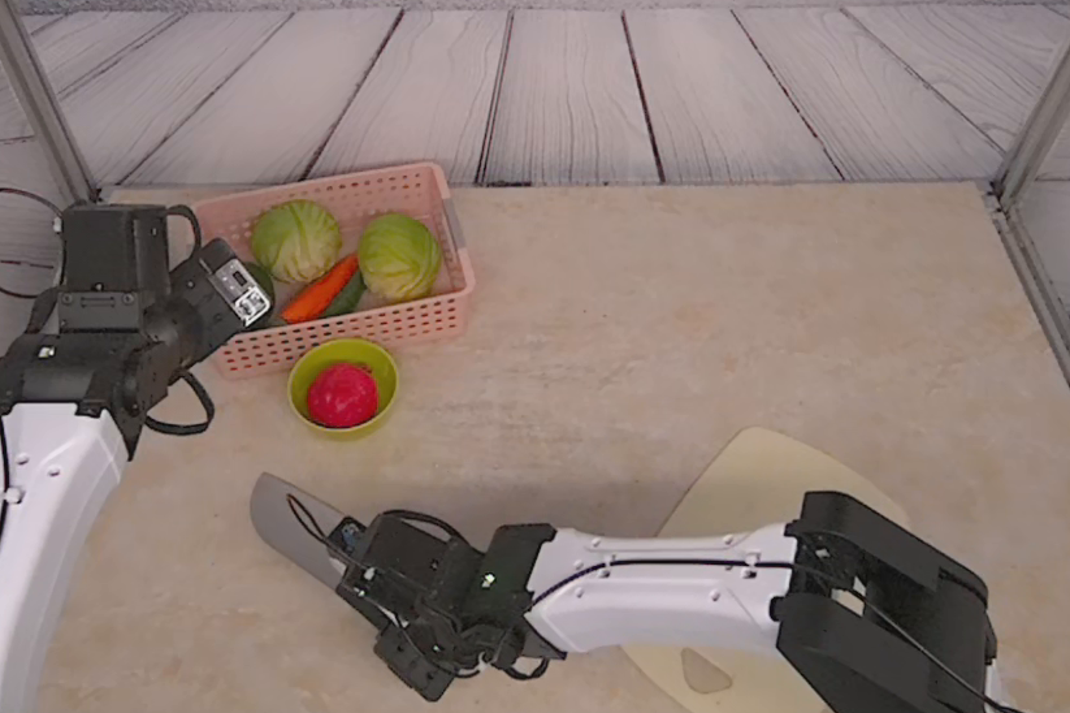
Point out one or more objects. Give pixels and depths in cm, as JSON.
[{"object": "red pomegranate", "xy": [343, 394], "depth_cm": 96.7}, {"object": "lime green bowl", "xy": [310, 362], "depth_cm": 100.9}, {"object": "orange carrot", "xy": [323, 288], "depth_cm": 111.1}]
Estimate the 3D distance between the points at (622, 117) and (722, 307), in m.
0.259
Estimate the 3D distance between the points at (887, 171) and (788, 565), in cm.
87.4
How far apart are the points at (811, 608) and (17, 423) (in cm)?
41.8
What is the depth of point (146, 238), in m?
0.620
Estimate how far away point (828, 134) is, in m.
1.216
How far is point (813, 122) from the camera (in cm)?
120.0
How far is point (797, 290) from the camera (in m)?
1.140
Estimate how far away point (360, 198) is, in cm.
116.7
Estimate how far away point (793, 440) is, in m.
1.001
